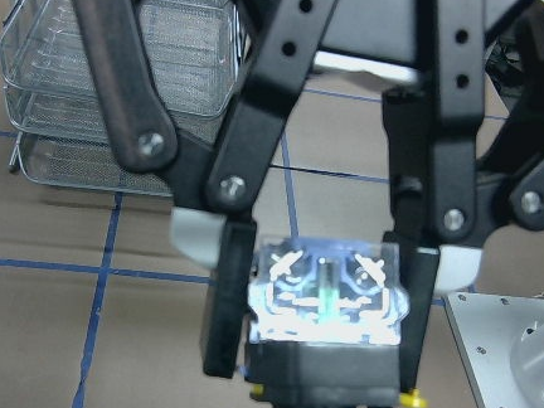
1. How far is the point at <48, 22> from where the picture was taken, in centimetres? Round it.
I'd say 80 centimetres.
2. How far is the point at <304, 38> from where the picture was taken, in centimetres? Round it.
It's 12 centimetres away.
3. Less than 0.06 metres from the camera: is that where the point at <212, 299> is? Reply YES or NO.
NO
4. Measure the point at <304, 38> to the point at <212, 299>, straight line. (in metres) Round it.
Just about 0.06 metres.
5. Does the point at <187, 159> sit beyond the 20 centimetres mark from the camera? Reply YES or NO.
NO
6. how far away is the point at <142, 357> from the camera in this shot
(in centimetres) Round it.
61 centimetres from the camera.
